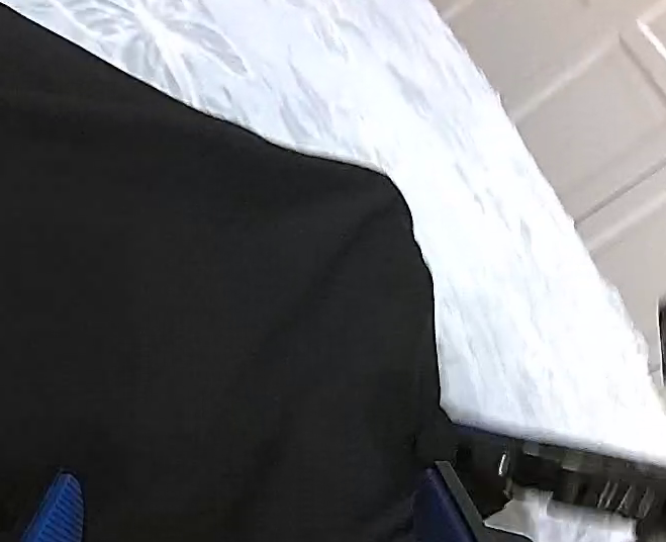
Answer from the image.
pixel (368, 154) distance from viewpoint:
39.8 centimetres.
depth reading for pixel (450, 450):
25.4 centimetres.
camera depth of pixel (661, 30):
135.0 centimetres.
